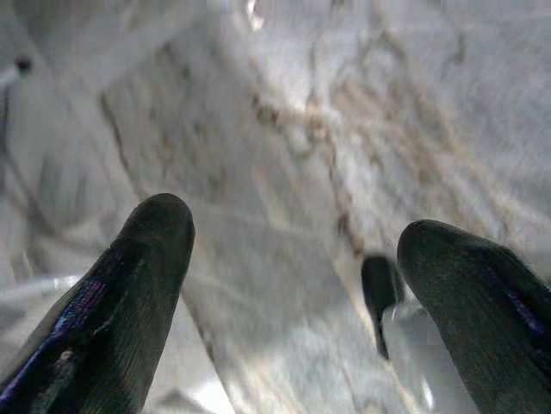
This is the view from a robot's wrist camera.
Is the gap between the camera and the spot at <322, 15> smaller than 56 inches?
Yes.
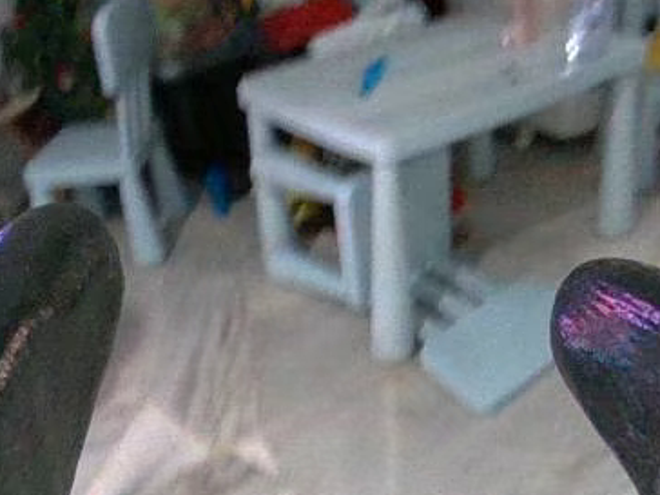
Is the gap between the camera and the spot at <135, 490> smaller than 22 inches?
No.
